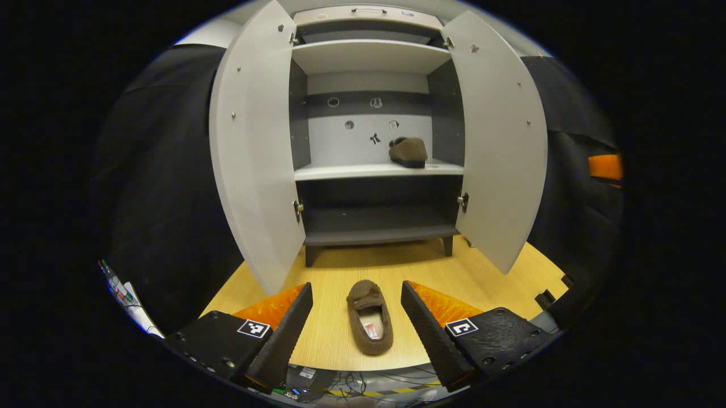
The camera is separated from the wooden floor board at x=334, y=334 by 29.5cm.
The camera is separated from the brown slipper at x=369, y=318 by 30.9cm.
The camera is separated from the point at x=411, y=161 by 41.4cm.
The camera is separated from the point at x=312, y=228 by 54.4cm.
The camera is separated from the point at x=270, y=230 by 29.0cm.
The camera is separated from the point at x=358, y=137 by 63.4cm.
